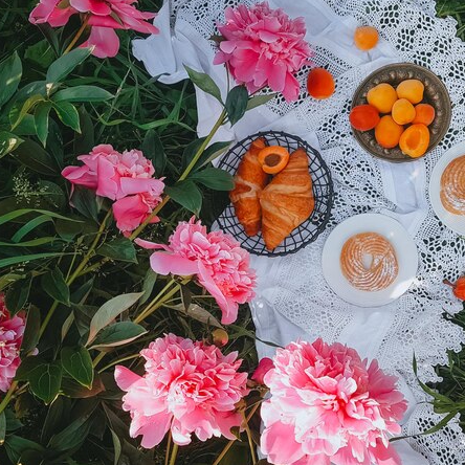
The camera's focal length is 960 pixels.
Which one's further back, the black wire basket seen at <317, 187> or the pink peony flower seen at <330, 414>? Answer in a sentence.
The more distant is the black wire basket.

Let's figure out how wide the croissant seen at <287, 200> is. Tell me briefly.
Around 0.08 meters across.

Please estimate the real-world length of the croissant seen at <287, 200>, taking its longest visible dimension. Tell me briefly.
Best guess, 0.15 meters.

